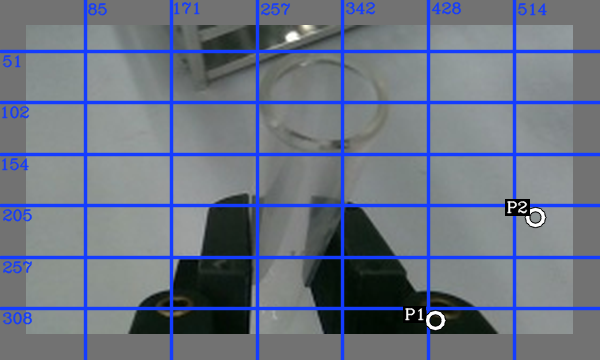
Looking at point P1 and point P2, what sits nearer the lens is point P1.
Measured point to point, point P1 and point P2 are 7.5 inches apart.
